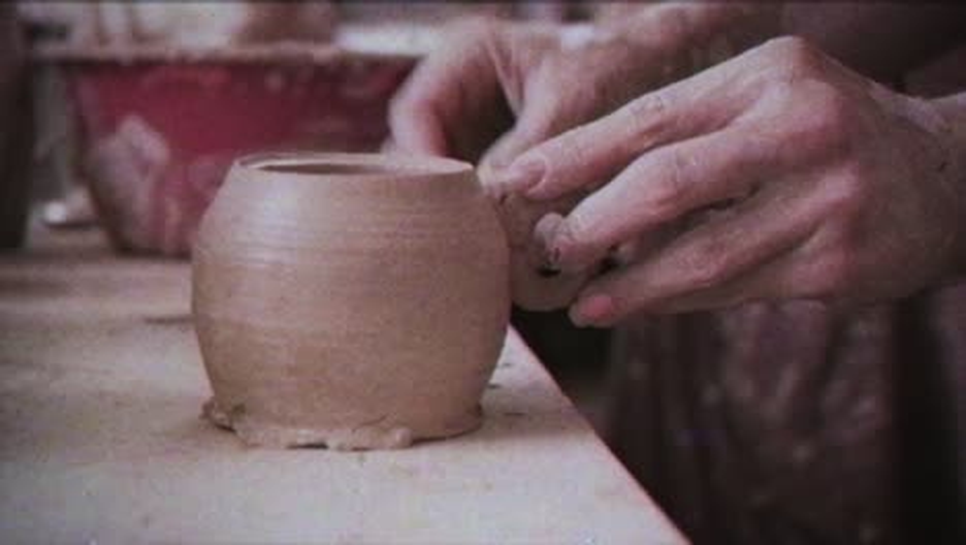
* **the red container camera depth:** 1.8 m
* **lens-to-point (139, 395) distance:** 1.3 m
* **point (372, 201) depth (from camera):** 1.2 m
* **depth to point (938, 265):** 1.3 m
